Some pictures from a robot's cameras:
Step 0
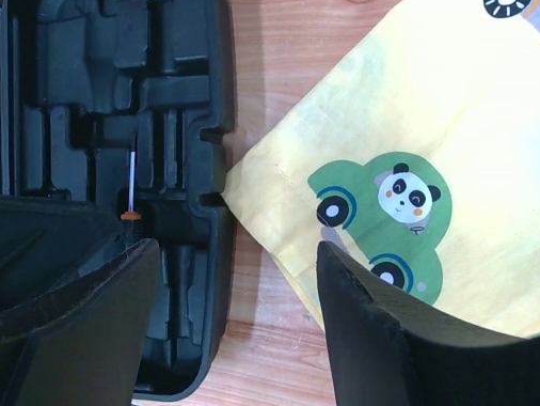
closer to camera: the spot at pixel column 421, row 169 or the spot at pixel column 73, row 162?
The spot at pixel column 421, row 169
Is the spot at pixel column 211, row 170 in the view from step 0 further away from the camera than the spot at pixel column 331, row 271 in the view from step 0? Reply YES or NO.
YES
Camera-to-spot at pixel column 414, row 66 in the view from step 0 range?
198 mm
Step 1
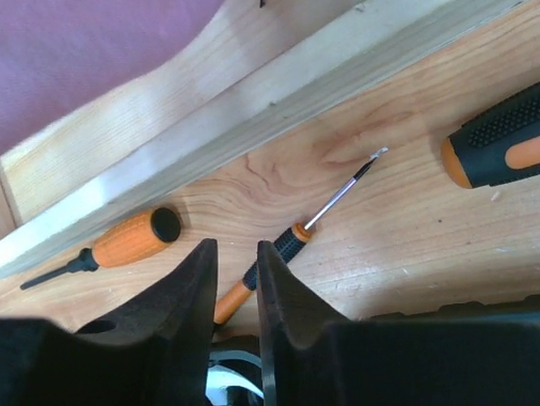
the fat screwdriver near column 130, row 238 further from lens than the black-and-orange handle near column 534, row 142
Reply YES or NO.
YES
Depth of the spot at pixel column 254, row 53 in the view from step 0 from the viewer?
234 mm
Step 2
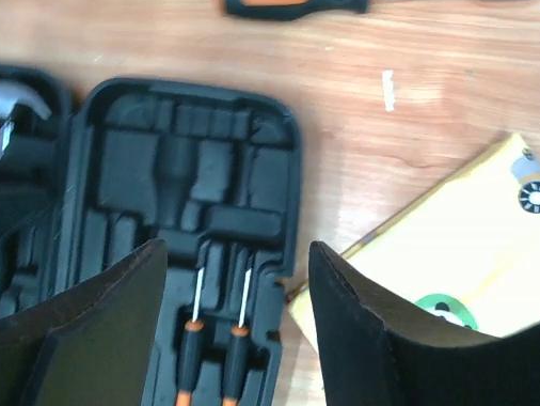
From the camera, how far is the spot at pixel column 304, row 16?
275 mm
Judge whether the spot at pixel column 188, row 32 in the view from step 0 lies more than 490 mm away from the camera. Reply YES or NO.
NO
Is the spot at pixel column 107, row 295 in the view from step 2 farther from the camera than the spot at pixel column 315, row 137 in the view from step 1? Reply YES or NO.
NO
